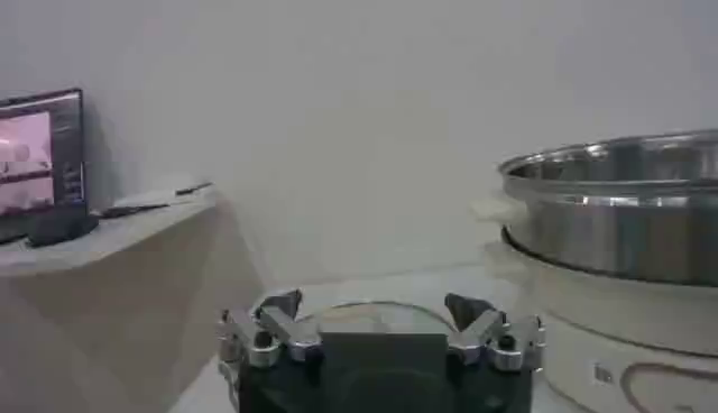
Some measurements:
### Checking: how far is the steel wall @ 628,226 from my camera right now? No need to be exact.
25 cm

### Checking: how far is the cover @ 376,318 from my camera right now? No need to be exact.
59 cm

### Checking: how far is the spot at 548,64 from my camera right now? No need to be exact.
63 cm

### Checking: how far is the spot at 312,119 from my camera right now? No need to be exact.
71 cm

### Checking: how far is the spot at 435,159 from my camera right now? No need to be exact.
70 cm

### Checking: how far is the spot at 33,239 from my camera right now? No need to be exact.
49 cm

